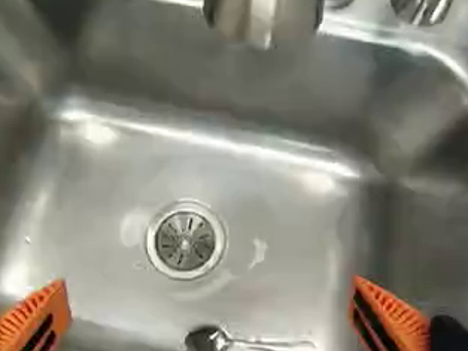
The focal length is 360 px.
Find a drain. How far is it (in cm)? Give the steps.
Pixel: (187, 235)
Opposite edges: (158, 269), (213, 214)
Size in the image = √((213 - 158)² + (269 - 214)²) = 78 px
Actual size ≈ 10.8 cm
Depth = focal length × actual size / size in the image = 360 × 10.8 / 78 = 49.8 cm
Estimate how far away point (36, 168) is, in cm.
51.1
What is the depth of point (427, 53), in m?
0.348
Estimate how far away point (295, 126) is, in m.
0.493
